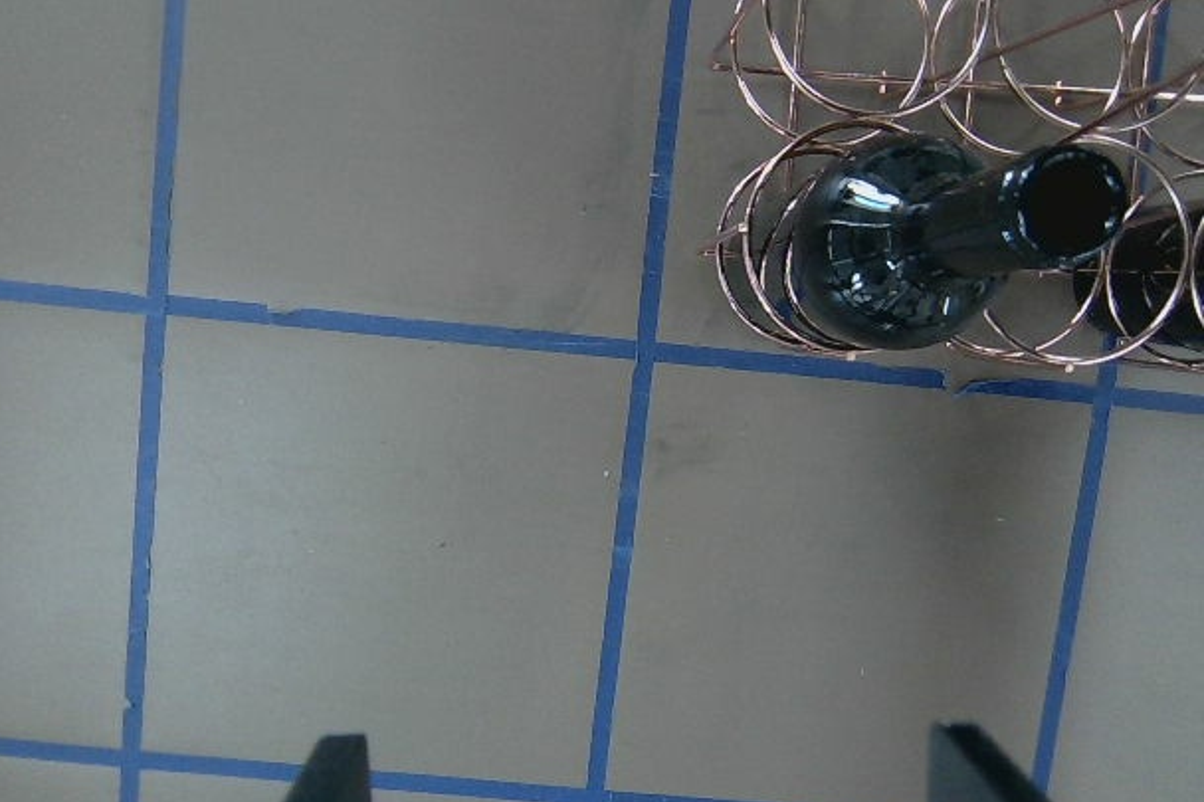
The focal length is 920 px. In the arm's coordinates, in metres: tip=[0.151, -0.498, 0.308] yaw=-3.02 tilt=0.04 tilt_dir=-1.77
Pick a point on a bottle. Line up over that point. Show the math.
Bottle: pixel (911, 232)
Where the gripper would land: (592, 491)
Error right in the picture ~ 0.090 m
Error up in the picture ~ 0.104 m
Picture right, in the arm's axes = (cos(yaw), sin(yaw)) = (cos(-3.02), sin(-3.02)) = (-0.993, -0.121)
Picture up, in the arm's axes = (-sin(yaw), cos(yaw)) = (0.121, -0.993)
Move = error right * picture right + error up * picture up = 0.090 * (-0.993, -0.121) + 0.104 * (0.121, -0.993) = (-0.077, -0.114) m
Goal = tip + move = (0.151, -0.498) + (-0.077, -0.114) = (0.074, -0.612) m
Distance to move = sqrt((-0.077)**2 + (-0.114)**2) = 0.138 m
Lined up to begin with (within 0.02 m)? 0.138 >= 0.02, so no
